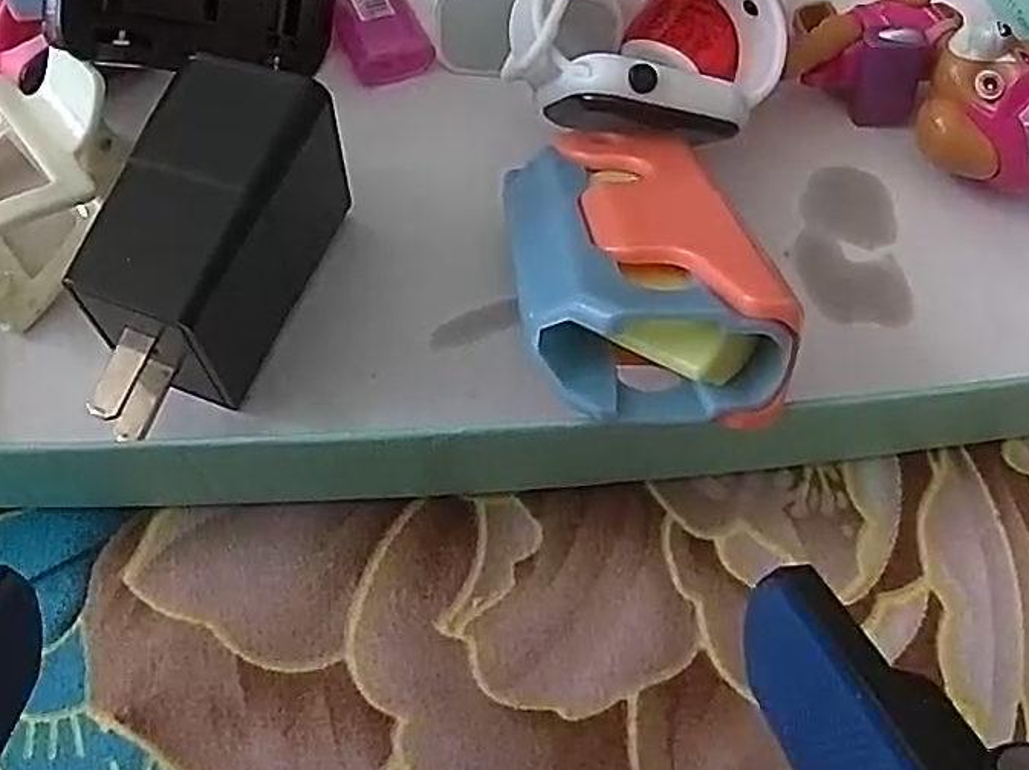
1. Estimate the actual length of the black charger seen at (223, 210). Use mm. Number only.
67
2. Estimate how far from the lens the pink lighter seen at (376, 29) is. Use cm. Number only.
21.2
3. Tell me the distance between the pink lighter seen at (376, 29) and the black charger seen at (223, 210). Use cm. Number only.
8.2
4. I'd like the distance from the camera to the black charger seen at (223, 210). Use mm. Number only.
151
